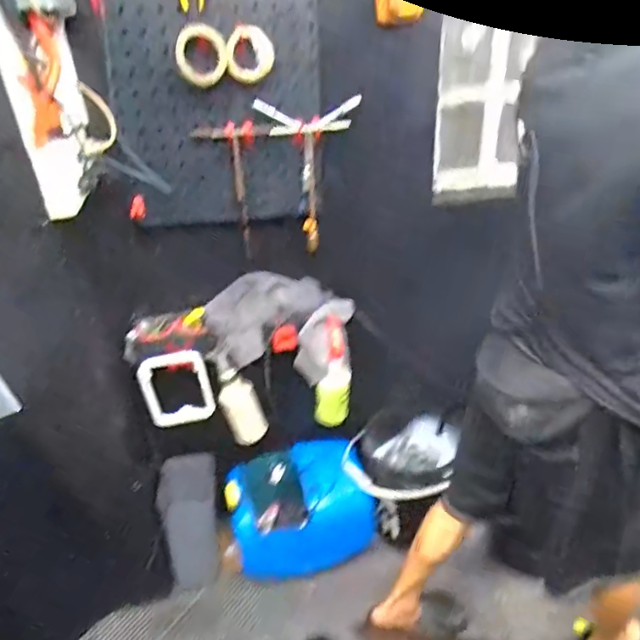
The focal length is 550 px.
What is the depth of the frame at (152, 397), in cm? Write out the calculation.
Opposite edges: (166, 354), (184, 424)
Actual span ≈ 19.5 cm
Span in pixels = √((184 - 166)² + (424 - 354)²) = 72 px
Depth = focal length · actual span / span in pixels = 550 · 19.5 / 72 = 149.0 cm
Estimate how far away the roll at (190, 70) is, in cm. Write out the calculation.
Opposite edges: (201, 22), (201, 88)
Actual span ≈ 13.6 cm
Span in pixels = 88 - 22 = 66 px
Depth = focal length · actual span / span in pixels = 550 · 13.6 / 66 = 113.3 cm
